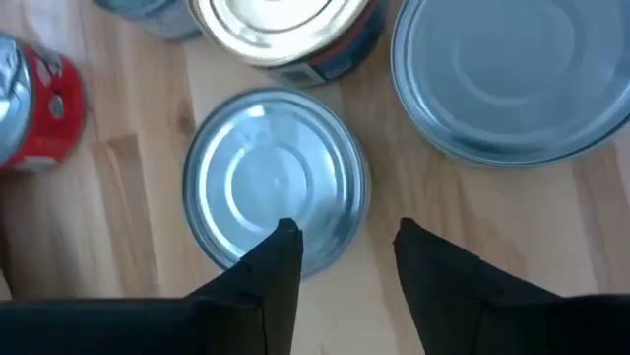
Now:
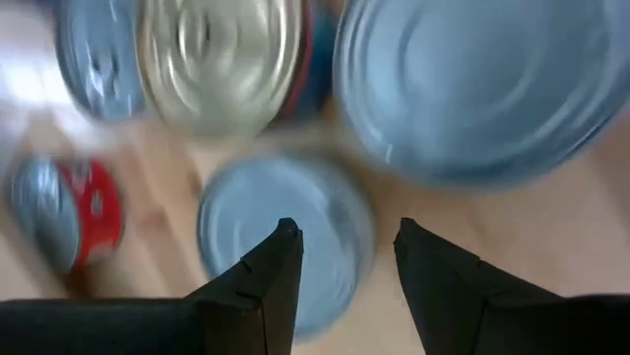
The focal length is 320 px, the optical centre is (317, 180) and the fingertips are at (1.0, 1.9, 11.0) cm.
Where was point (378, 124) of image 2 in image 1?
[424, 94]
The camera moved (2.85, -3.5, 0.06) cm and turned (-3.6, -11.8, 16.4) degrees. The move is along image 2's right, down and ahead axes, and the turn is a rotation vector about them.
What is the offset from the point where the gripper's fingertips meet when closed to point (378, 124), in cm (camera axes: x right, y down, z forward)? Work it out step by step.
Same point in image 1: (424, 94)
Lens distortion: small
With the camera's turn undone = (424, 94) rotated by (3.6, 11.8, -16.4) degrees = (470, 23)
Disparity in y = 23 - 124 = -101 px
Pixels from centre = 23 - 180 = -157 px
Depth = (focal length * move down - pixels from centre * move ahead) / disparity = (320 * (-3.5) - (-157) * 0.06) / (-101) = (-1120 - (-9.42)) / (-101) = -1110.58 / (-101) = 11.0 cm
Right of the camera = (x - centre x) * depth / focal length = (378 - 317) * 11.0 / 320 = 2.1 cm
Down from the camera = (y - centre y) * depth / focal length = (124 - 180) * 11.0 / 320 = -1.9 cm
From the fingertips = (right, down, depth) - fingertips = (2.1, -1.9, 11.0) - (1.0, 1.9, 11.0) = (1.1, -3.8, 0.0) cm
Would closing now pinch that exact spot? no
